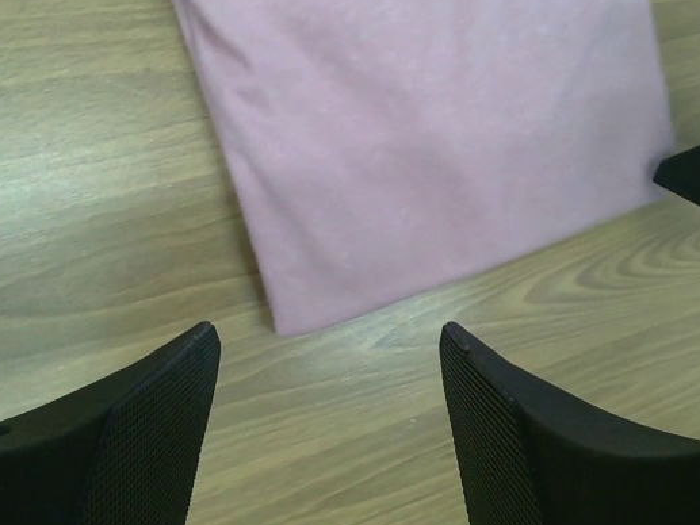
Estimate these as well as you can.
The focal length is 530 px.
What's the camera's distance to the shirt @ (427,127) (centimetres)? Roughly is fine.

Its depth is about 26 centimeters.

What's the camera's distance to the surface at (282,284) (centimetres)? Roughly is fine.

Its depth is about 24 centimeters.

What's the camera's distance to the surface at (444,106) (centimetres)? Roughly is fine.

Its depth is about 26 centimeters.

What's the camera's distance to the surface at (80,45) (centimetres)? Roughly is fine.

Its depth is about 21 centimeters.

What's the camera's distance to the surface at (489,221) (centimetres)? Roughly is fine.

Its depth is about 28 centimeters.

